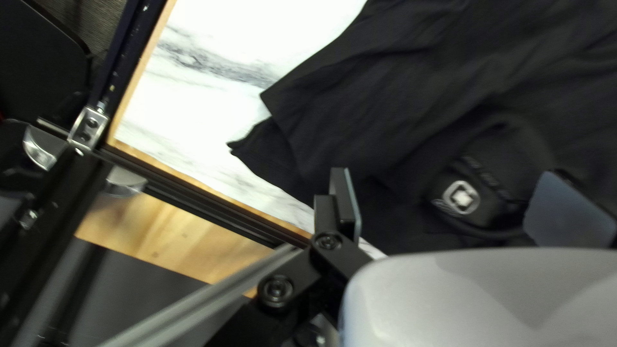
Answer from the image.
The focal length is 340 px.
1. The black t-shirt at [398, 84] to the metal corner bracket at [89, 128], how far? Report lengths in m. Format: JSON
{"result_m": 0.264}
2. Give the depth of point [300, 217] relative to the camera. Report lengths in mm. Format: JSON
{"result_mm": 373}
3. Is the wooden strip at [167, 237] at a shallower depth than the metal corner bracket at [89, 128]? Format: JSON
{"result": false}
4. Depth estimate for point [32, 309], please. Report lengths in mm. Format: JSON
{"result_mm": 213}
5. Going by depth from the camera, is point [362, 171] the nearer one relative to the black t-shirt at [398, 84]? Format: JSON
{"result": false}
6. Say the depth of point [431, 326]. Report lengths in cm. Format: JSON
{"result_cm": 6.5}
